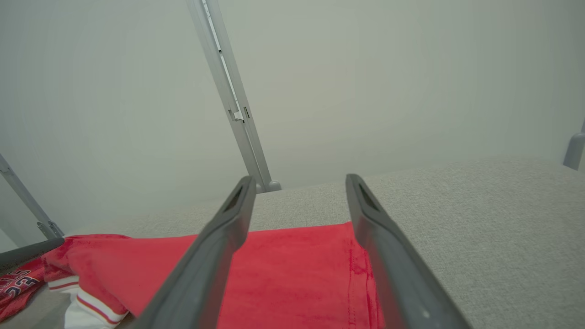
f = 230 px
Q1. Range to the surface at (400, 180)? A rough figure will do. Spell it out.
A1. Three hundred eighty-eight millimetres.

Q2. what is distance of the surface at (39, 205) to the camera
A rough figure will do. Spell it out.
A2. Nine hundred forty millimetres.

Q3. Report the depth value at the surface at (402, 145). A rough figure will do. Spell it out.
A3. Six hundred sixty-nine millimetres.

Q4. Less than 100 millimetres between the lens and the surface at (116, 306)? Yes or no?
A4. No.

